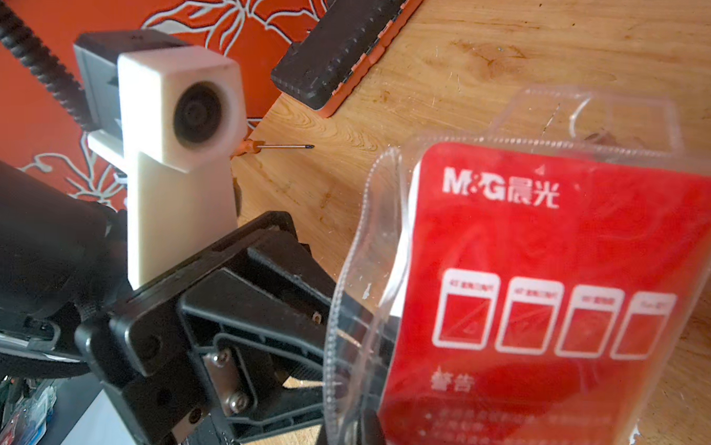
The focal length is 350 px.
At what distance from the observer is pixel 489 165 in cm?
7.9

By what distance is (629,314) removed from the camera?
3.13 inches

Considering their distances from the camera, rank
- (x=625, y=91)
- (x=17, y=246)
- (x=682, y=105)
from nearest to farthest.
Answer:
1. (x=17, y=246)
2. (x=682, y=105)
3. (x=625, y=91)

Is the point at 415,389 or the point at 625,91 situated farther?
the point at 625,91

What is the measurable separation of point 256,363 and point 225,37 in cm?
73.1

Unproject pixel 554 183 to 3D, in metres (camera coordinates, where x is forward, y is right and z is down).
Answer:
(0.076, 0.042, -0.008)

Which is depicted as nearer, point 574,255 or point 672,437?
point 574,255

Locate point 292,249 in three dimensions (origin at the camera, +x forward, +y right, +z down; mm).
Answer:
(154, -28, 11)

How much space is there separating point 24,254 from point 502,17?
57.2 cm

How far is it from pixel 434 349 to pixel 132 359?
0.355 ft

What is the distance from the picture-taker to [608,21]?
408mm

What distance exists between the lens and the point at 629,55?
0.377m

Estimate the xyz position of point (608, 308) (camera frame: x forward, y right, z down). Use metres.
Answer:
(0.080, 0.057, 0.018)

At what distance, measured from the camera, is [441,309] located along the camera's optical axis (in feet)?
0.275

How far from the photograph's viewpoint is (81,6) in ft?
1.885

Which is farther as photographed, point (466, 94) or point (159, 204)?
point (466, 94)

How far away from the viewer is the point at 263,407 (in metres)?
0.146

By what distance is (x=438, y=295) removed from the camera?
3.29 inches

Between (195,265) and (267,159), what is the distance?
559mm

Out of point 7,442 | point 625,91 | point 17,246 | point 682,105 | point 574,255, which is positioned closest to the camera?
point 574,255

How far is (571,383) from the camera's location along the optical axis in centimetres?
8.6

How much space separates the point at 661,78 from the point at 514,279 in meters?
0.399

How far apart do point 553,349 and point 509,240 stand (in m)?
0.028
